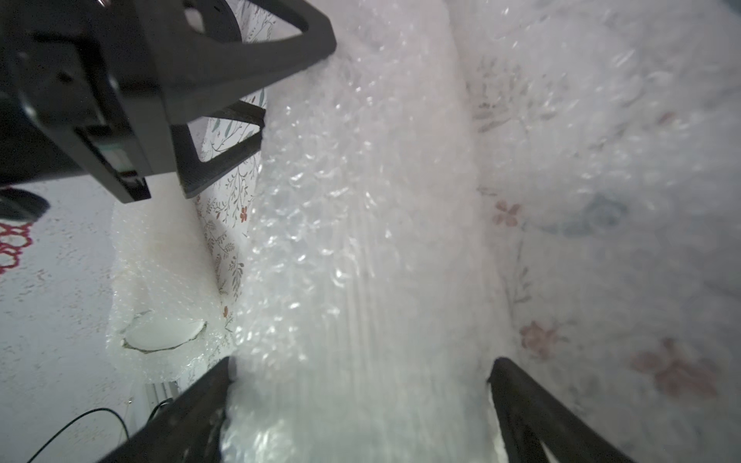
State the distance between the gripper fingertips and the bubble wrap at pixel column 163, row 282. Measure in inches. Number only. 10.0
